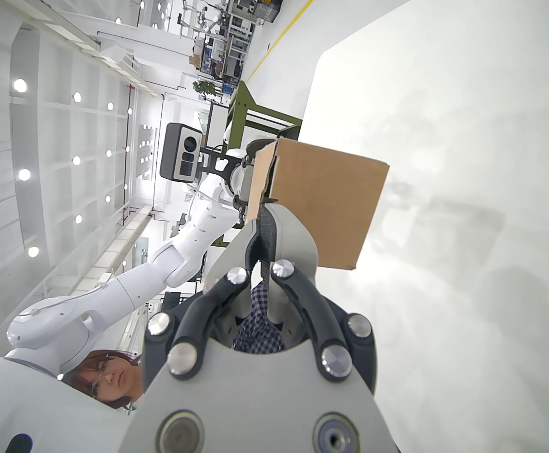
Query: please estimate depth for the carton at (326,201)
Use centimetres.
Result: Somewhere near 14.8 centimetres.
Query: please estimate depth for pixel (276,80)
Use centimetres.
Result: Somewhere near 240.8 centimetres.
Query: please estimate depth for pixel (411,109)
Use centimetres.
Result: Somewhere near 28.0 centimetres.
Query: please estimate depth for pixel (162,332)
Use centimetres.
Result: Somewhere near 6.7 centimetres.
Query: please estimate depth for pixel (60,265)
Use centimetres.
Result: Somewhere near 399.4 centimetres.
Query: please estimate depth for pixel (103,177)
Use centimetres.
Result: Somewhere near 518.1 centimetres.
